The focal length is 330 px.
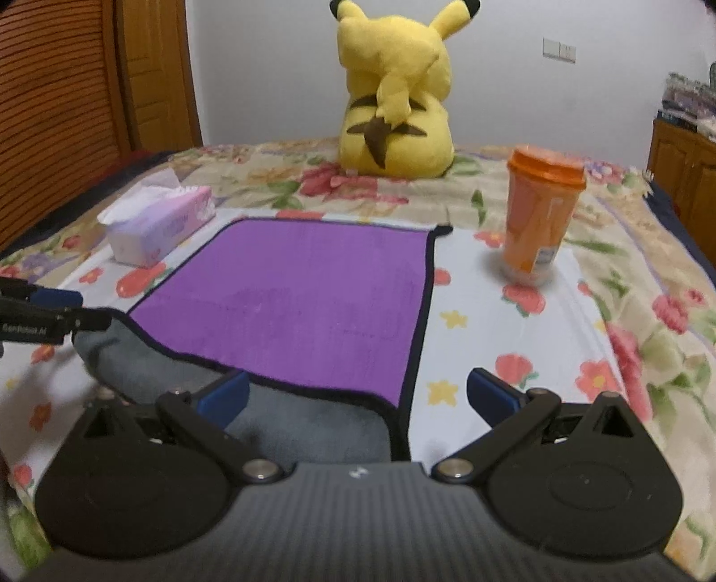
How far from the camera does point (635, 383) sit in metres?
0.216

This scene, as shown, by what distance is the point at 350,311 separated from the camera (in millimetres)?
290

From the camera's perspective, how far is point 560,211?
0.258m

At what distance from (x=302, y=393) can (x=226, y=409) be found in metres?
0.108

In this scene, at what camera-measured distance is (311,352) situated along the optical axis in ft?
0.833

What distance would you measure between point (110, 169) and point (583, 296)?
109.9cm

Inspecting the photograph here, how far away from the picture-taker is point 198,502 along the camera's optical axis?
1.68 inches

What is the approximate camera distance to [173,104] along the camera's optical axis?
1410 mm

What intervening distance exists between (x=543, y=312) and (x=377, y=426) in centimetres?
21.0

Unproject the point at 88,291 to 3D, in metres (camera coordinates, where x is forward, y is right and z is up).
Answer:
(0.334, -0.366, 0.003)

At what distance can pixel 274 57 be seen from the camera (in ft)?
4.483

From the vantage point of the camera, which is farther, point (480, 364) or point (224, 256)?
point (224, 256)

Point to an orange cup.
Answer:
(539, 215)

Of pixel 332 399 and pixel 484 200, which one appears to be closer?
pixel 332 399

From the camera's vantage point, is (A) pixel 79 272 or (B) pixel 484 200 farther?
(B) pixel 484 200

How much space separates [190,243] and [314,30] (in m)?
1.483

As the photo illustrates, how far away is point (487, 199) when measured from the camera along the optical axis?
542 millimetres

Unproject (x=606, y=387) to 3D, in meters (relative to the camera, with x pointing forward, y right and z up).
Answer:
(0.207, 0.200, -0.076)
